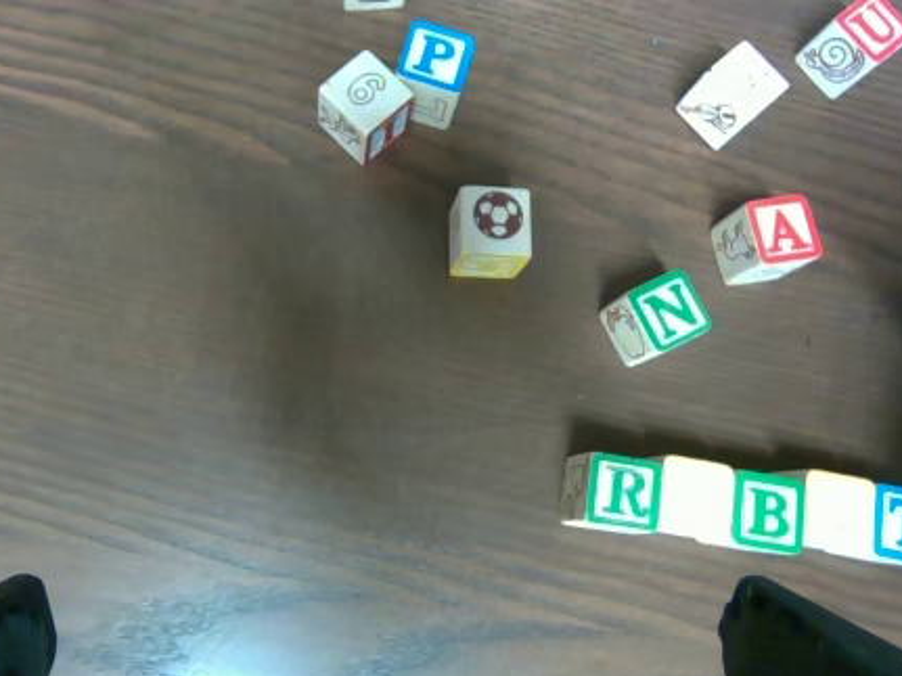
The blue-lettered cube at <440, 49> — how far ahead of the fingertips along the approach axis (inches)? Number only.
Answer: 10.2
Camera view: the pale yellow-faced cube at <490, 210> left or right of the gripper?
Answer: right
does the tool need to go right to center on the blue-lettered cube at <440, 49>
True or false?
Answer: True.
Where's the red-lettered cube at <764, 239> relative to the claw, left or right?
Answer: right
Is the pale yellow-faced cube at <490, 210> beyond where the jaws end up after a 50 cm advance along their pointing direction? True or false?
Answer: False.
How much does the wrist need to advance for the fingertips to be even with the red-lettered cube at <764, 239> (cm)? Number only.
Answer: 21.9
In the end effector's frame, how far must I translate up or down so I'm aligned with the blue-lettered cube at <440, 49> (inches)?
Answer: up by 2.8
